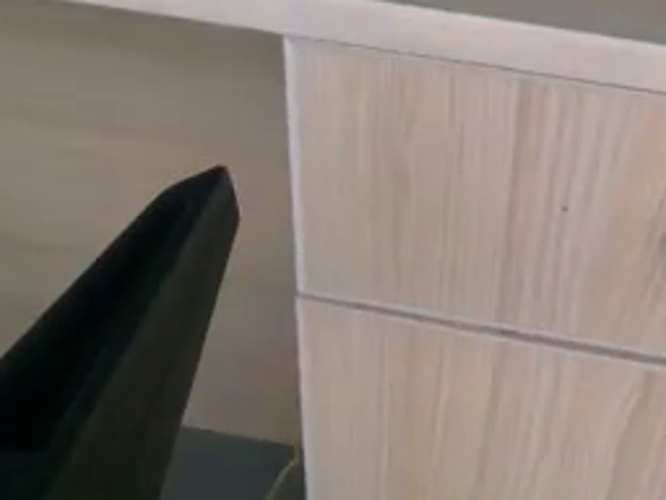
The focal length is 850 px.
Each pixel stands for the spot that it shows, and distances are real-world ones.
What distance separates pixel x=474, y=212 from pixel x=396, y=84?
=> About 5.7 cm
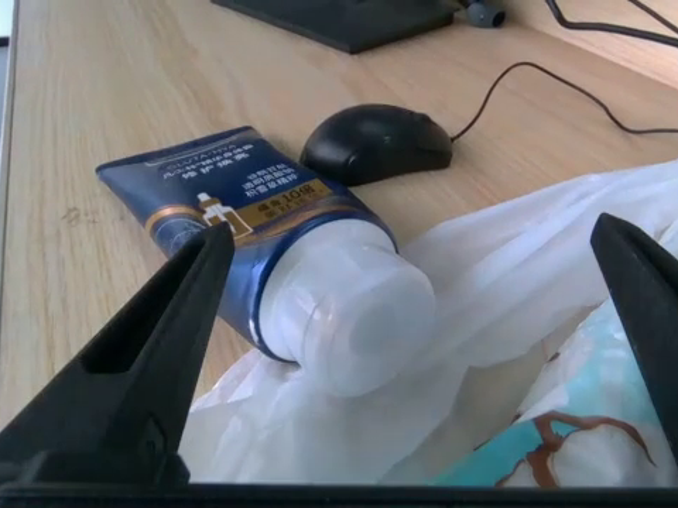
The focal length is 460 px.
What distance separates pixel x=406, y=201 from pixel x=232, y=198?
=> About 10.4 cm
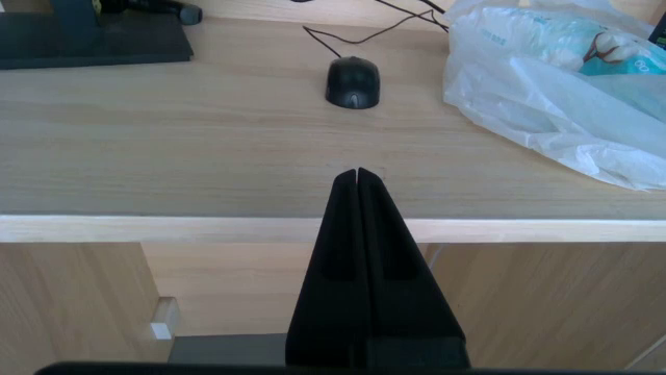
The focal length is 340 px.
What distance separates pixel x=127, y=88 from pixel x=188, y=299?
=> About 77.6 cm
